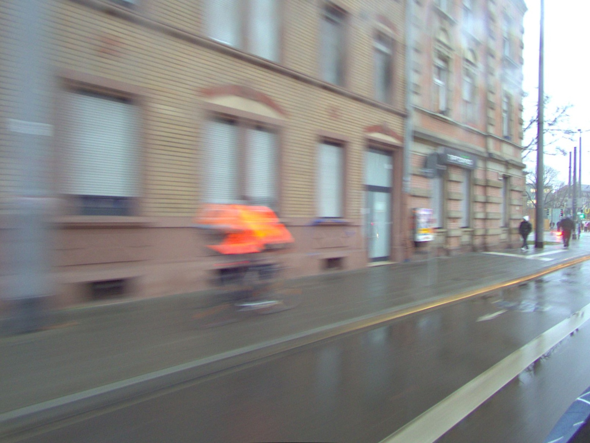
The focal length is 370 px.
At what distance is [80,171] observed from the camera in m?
5.74

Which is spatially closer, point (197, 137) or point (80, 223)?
point (80, 223)

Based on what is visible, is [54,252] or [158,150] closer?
[54,252]

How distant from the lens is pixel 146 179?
6.21 meters

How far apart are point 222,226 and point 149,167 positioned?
2.42 metres

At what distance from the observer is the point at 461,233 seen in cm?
1391

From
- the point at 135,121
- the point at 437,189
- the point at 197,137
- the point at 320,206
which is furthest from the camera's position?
the point at 437,189

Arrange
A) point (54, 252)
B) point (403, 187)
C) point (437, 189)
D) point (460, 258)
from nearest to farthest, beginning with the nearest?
1. point (54, 252)
2. point (403, 187)
3. point (460, 258)
4. point (437, 189)

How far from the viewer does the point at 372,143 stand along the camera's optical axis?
10.6 metres

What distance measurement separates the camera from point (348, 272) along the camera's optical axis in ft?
30.2

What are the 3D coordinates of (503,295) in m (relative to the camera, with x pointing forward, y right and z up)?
(17.09, 9.70, -3.34)

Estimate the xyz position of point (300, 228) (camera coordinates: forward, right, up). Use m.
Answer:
(8.60, 0.14, -0.15)

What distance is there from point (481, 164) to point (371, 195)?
721cm

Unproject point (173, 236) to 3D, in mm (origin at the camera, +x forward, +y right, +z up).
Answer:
(6561, -2164, -264)

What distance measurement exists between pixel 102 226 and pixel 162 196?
109cm

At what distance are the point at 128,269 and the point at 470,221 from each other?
42.6 feet

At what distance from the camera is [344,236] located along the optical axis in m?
9.61

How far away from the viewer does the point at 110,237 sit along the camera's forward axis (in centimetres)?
585

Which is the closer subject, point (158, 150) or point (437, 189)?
point (158, 150)

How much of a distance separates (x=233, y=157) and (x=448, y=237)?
31.0 ft

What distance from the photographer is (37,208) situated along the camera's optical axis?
4.45 m

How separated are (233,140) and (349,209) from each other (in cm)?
369

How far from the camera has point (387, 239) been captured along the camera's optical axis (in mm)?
11407
